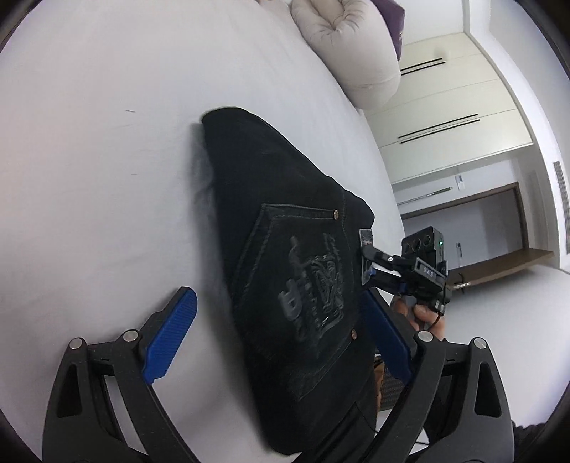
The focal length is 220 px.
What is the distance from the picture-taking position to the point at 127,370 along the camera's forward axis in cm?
4.7

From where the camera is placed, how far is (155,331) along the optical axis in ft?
0.237

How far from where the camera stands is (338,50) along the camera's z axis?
64.1 cm

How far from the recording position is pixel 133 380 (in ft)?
0.144

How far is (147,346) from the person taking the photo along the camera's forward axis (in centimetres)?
6.2

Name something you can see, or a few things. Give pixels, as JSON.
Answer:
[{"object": "white bed sheet", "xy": [107, 142]}, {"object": "purple pillow", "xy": [391, 17]}, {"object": "beige rolled duvet", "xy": [353, 46]}]

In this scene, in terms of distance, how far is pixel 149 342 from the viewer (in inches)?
2.54
